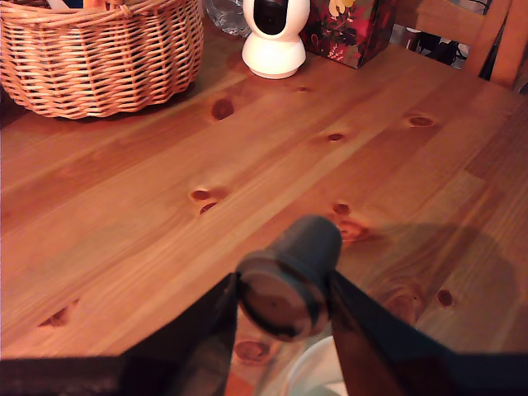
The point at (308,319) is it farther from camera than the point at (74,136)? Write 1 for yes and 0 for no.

0

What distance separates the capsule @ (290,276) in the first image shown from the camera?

About 11.6 centimetres

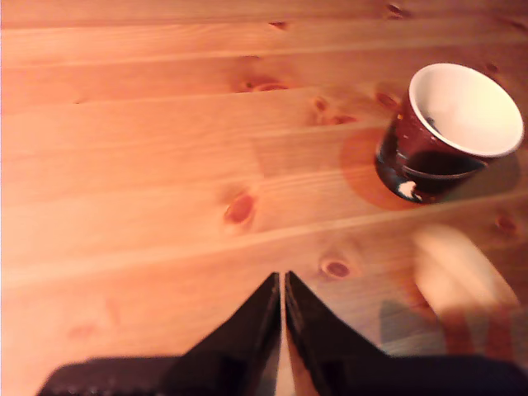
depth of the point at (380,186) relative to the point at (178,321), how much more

About 7.3 centimetres

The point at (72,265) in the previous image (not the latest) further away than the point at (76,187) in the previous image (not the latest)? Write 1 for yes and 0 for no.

0

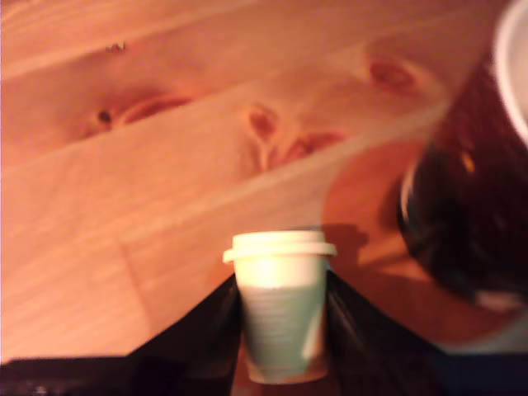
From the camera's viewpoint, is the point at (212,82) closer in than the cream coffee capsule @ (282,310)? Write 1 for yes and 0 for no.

0

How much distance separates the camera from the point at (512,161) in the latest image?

About 7.9 centimetres

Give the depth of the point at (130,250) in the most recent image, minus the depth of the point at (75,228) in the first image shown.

-16.5 centimetres

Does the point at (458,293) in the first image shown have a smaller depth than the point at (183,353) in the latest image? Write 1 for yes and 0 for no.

0

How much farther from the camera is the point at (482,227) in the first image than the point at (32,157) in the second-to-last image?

4.7 centimetres

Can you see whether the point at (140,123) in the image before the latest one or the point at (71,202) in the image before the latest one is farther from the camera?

The point at (140,123) in the image before the latest one

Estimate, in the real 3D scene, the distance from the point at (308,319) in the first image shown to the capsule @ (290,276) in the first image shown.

About 1.4 centimetres

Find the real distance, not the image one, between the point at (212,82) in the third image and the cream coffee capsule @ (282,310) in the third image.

About 11.3 centimetres

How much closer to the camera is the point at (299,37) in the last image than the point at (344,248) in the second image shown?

9.6 centimetres

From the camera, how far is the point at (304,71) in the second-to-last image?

About 36.5 centimetres

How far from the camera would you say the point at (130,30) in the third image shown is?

About 18.3 centimetres

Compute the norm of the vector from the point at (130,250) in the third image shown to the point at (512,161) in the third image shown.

About 12.3 centimetres

